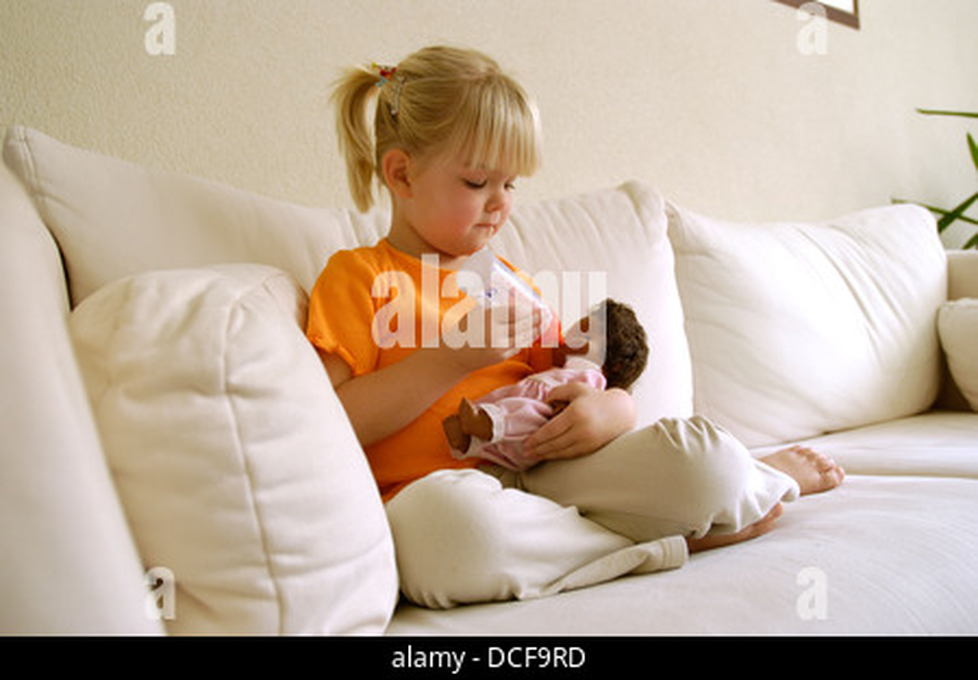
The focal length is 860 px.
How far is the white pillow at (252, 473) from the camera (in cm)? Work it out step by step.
Opposite edges: (176, 269), (306, 636)
Physical span: about 28.5 cm
Apparent span = sqrt((306 - 176)^2 + (636 - 269)^2) = 389 px
Depth = focal length * physical span / apparent span = 860 * 28.5 / 389 = 63.0 cm
